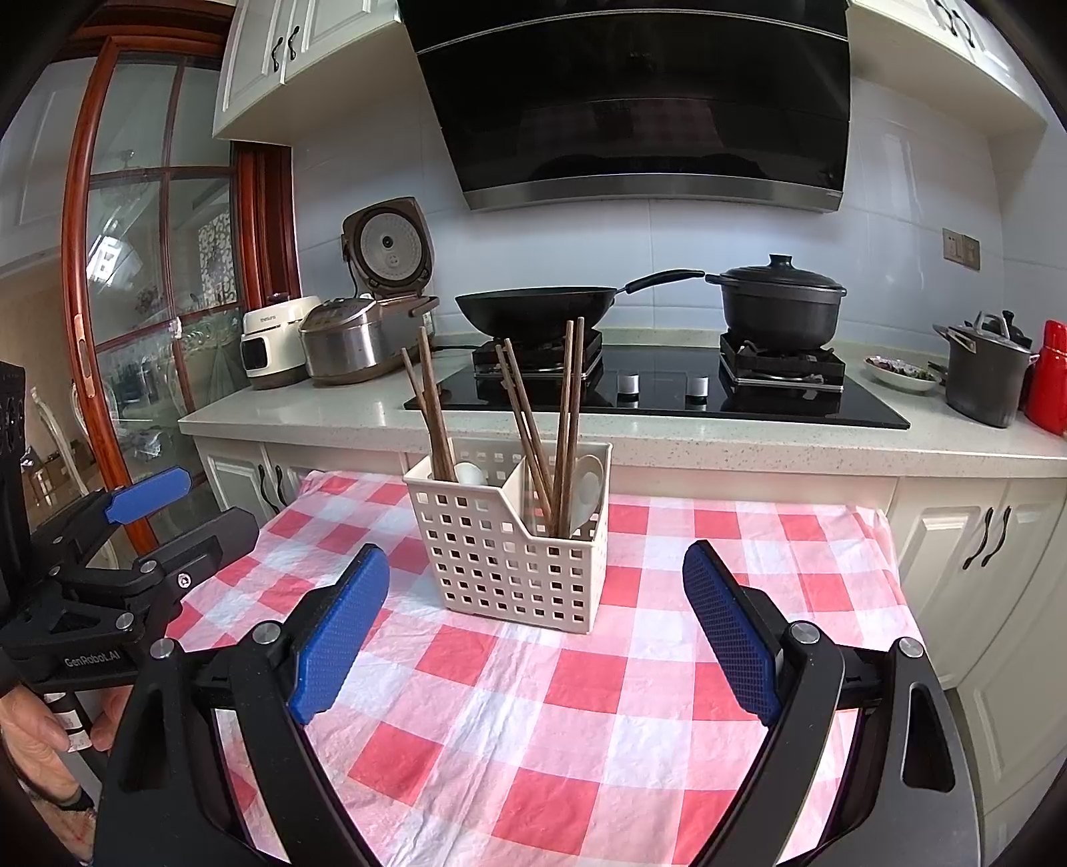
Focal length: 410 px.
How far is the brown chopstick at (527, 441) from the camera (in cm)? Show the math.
Actual size ≈ 15.8 cm
Edge pixels: (500, 346), (551, 520)
Size in the image = √((551 - 500)² + (520 - 346)²) = 181 px
Depth = focal length · actual size / size in the image = 410 · 15.8 / 181 = 35.8 cm
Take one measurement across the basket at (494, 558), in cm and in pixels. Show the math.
Actual size ≈ 15.9 cm
Edge pixels: (500, 618), (508, 441)
Size in the image = √((508 - 500)² + (618 - 441)²) = 177 px
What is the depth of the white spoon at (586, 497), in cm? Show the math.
Actual size ≈ 5.8 cm
Edge pixels: (585, 522), (589, 455)
Size in the image = √((589 - 585)² + (522 - 455)²) = 67 px
Depth = focal length · actual size / size in the image = 410 · 5.8 / 67 = 35.5 cm
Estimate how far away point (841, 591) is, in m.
0.31
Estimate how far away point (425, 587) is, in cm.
39.8
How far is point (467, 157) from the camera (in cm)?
77.9
